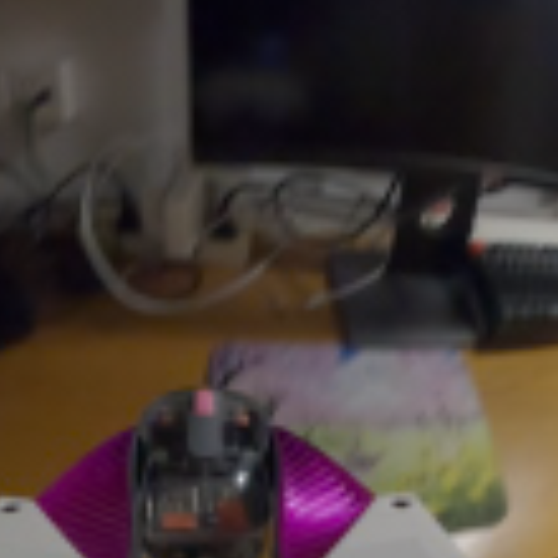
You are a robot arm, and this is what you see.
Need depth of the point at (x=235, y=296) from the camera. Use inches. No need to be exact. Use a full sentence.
The distance between the lens and the point at (x=235, y=296) is 20 inches.
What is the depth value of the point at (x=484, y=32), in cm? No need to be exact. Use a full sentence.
Along the camera's viewing axis, the point at (x=484, y=32) is 31 centimetres out.
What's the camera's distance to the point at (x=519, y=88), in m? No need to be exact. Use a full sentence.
The distance between the lens and the point at (x=519, y=88) is 0.34 metres.
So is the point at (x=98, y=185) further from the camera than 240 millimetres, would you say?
Yes.
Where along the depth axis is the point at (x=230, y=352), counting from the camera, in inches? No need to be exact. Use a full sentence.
The distance from the camera to the point at (x=230, y=352) is 17 inches.
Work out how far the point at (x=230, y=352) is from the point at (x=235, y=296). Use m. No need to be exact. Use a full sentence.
A string stretched from the point at (x=230, y=352) to the point at (x=235, y=296) would measure 0.10 metres.
